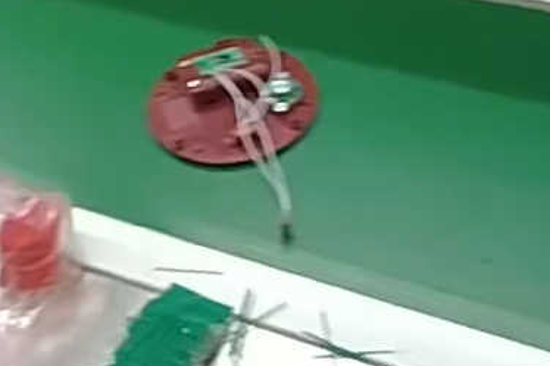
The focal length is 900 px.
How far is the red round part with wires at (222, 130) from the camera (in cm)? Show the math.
Endpoints: (280, 49), (280, 242)
Real span ≈ 13.6 cm
Span in the image = 242 - 49 = 193 px
Depth = focal length * real span / span in the image = 900 * 13.6 / 193 = 63.4 cm
